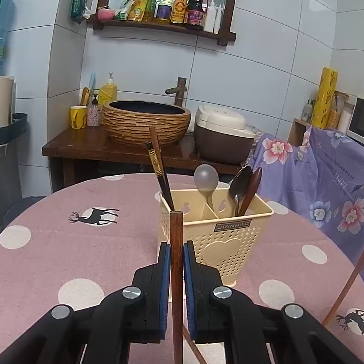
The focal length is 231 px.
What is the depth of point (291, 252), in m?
0.45
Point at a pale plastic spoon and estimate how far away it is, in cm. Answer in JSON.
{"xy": [206, 178], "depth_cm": 30.6}
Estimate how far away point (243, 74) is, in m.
1.12
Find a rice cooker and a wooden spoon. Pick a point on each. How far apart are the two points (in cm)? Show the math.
Rice cooker: pixel (223, 133), depth ≈ 77.7 cm
Wooden spoon: pixel (251, 190), depth ≈ 31.8 cm
Difference across the image ≈ 20.5 cm
Depth difference = 77.7 - 31.8 = 45.9 cm
Distance = sqrt(difference across the image^2 + depth difference^2) = sqrt(20.5^2 + 45.9^2) = 50.3 cm
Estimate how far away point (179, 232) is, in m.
0.12
